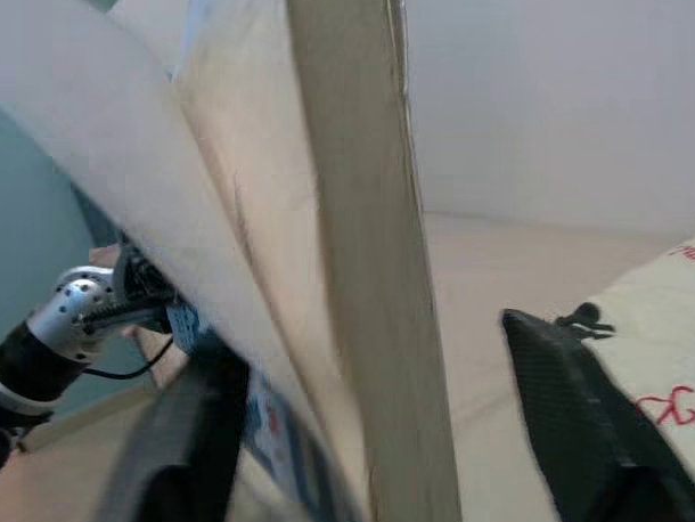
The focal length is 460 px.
Prompt: How far off is the surface at column 180, row 459 from the surface at column 533, row 367, in inches?
Response: About 2.7 inches, straight-line.

Prompt: Please verify whether the lens is less than 2 inches from the surface at column 318, row 331. Yes or no?
Response: no

Prompt: Please give distance of the surface at column 323, row 323 from the surface at column 276, row 230. In inches, please.
Response: Around 0.7 inches.

Prompt: Camera distance of the surface at column 180, row 459, in inches?
Response: It's roughly 2.5 inches from the lens.

Prompt: Less than 8 inches between the lens and the surface at column 533, row 367? Yes or no?
Response: yes

Prompt: What's the depth to the surface at column 276, row 230, in inches?
Response: Roughly 3.2 inches.

Prompt: Please give distance of the surface at column 662, row 457 from the surface at column 318, row 331. In inches, please.
Response: Roughly 2.1 inches.

Prompt: what is distance of the surface at column 323, row 323 to the camera
In inches, please.
Response: Estimated at 3.1 inches.

